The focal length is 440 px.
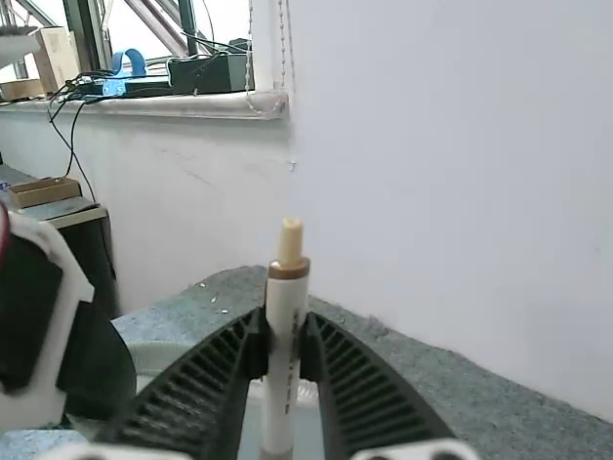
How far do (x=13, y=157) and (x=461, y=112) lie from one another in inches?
67.25

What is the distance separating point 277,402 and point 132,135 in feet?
2.973

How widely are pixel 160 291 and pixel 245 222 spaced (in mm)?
452

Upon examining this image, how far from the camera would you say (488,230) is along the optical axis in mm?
405

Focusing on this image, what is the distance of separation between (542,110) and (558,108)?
0.012 m

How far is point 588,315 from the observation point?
0.356 m

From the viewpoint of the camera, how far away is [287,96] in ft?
1.874

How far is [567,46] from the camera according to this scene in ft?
1.068

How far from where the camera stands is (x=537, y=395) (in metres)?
0.395

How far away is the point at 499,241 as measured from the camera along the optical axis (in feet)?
1.310

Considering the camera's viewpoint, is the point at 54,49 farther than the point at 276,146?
Yes

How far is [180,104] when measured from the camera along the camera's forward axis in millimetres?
741

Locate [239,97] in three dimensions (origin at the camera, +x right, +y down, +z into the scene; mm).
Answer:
(-94, -187, 622)

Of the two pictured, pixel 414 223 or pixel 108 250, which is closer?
pixel 414 223

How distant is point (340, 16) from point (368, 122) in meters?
0.114

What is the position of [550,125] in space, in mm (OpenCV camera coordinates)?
(194, -83, 348)

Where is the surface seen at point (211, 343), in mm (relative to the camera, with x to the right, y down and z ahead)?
(-24, 28, 110)

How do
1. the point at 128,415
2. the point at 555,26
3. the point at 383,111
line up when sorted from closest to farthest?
1. the point at 128,415
2. the point at 555,26
3. the point at 383,111

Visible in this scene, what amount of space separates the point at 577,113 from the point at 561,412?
248 millimetres

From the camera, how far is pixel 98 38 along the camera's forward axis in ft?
4.138

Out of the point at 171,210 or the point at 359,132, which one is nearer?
the point at 359,132

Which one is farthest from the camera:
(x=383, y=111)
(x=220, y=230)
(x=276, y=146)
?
(x=220, y=230)

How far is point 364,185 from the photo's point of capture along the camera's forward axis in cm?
50.6
